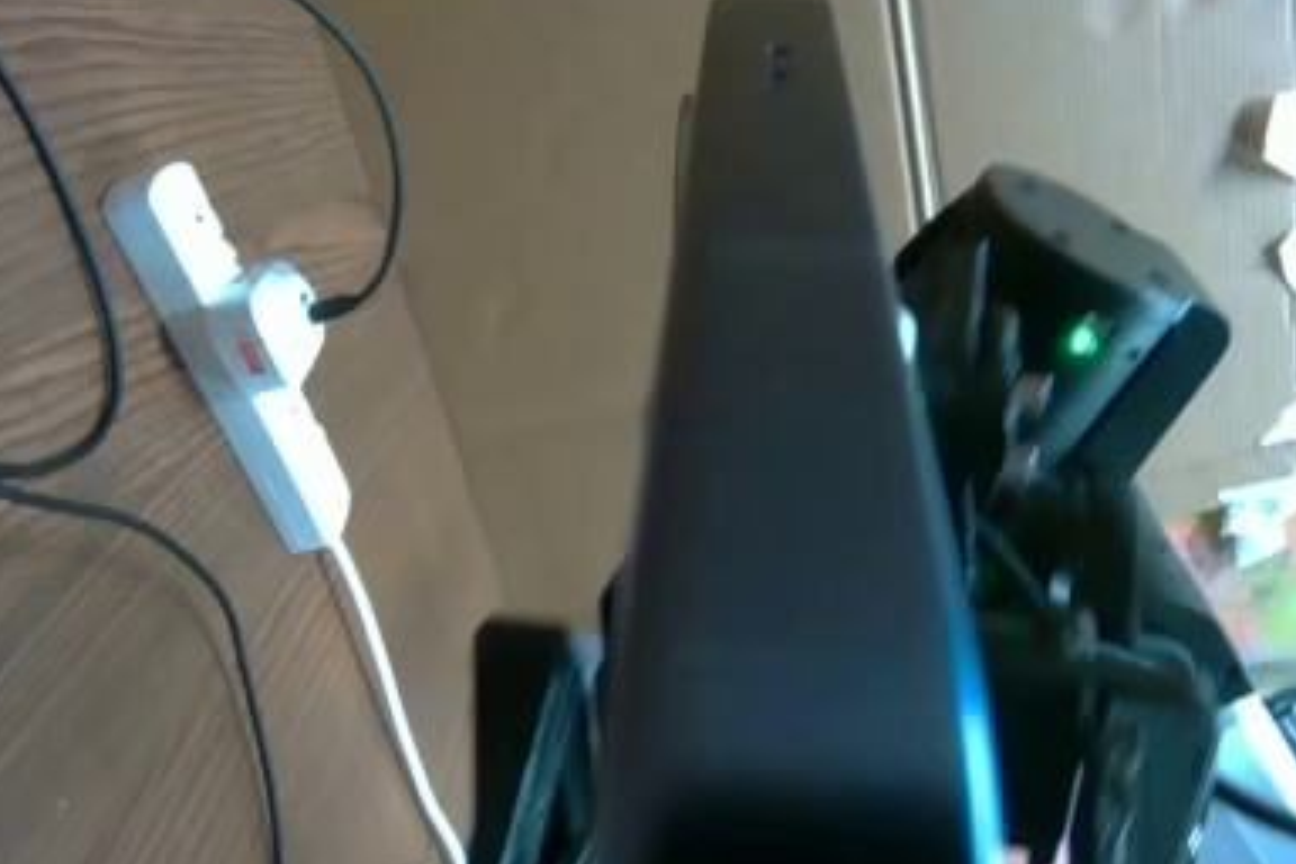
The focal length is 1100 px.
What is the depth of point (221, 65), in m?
0.65
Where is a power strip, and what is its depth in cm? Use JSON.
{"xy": [248, 335], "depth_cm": 51.7}
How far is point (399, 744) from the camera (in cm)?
70.2
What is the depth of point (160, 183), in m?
0.50
